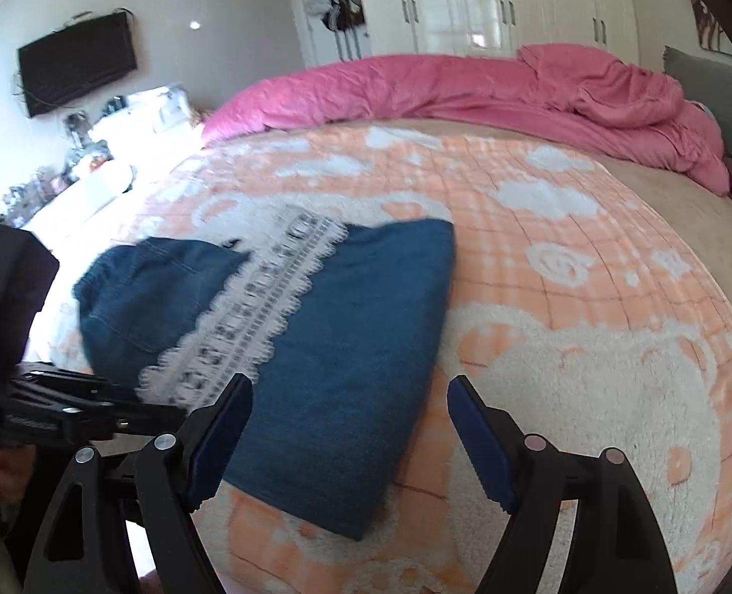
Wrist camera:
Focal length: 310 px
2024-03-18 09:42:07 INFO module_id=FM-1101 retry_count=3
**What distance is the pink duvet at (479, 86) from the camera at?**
~611 millimetres

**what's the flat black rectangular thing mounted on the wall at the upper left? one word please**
tv

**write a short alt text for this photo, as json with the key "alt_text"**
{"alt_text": "a blue garment with white lace trim lying on a bed with a patterned blanket, with black gripper fingers in front"}

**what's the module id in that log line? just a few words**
FM-1101

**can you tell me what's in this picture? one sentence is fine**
a robot gripper reaches over a bed where a piece of dark blue clothing is laid out on an orange and white blanket, with bunched-up pink bedding and white cabinets behind.

